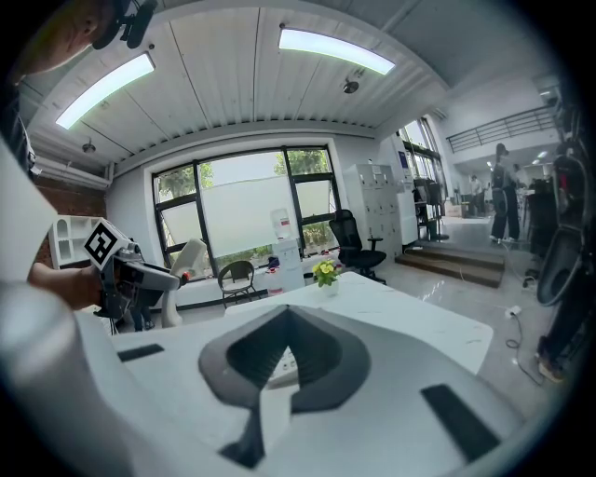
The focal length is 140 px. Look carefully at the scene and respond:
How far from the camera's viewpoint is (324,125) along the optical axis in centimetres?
225.2

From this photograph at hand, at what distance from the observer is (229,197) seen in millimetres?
2341

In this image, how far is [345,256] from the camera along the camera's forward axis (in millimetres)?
1879

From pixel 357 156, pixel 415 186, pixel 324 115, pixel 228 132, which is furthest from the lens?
pixel 415 186

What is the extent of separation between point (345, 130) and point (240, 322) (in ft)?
11.100

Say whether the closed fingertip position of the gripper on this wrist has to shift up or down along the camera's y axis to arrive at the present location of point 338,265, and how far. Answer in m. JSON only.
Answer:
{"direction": "down", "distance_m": 0.419}

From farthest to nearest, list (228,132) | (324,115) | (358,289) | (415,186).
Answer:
(415,186), (324,115), (228,132), (358,289)

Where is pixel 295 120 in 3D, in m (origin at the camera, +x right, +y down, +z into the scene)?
(0.061, -2.122, 2.117)

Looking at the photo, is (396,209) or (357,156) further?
(357,156)

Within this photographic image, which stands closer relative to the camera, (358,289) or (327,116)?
(358,289)

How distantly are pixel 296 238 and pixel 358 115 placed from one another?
273.8 centimetres

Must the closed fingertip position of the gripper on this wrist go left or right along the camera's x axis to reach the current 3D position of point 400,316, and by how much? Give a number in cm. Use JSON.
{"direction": "right", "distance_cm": 34.5}

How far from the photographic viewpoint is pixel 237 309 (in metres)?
0.588

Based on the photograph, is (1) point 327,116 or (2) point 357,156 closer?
(1) point 327,116

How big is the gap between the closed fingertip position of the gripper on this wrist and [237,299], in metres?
2.483

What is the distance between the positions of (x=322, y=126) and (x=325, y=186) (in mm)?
1203

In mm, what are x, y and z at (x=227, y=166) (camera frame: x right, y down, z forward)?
(-1193, -1325, 2310)

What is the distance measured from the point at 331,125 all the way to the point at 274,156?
130.3 centimetres

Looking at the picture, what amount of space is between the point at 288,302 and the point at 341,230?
5.558ft

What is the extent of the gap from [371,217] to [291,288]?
5.686 ft

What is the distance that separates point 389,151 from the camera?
280.8 centimetres

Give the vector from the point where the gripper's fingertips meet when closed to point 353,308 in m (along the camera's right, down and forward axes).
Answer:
(0.227, 0.203, 0.347)

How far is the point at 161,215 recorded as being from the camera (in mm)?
2064

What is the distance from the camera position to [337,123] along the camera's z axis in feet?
7.604

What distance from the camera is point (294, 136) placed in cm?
223.4

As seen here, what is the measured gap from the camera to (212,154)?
211.8cm

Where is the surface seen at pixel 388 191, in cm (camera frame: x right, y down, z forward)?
(179.2, -86.3, 224.9)
